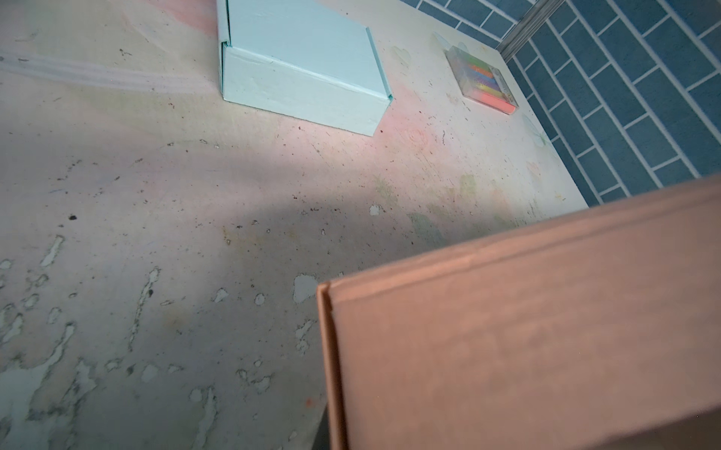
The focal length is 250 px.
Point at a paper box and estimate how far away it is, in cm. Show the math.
Position in the image: (301, 68)
Endpoints: (218, 37), (386, 79)
Size in pixels = √((386 − 218)² + (79 − 37)²) = 173 px
Actual size ≈ 15.2 cm
Depth = focal length × actual size / size in pixels = 250 × 15.2 / 173 = 22.0 cm
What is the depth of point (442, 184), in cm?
31.2
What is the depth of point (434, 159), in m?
0.32
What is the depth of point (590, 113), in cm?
55.5
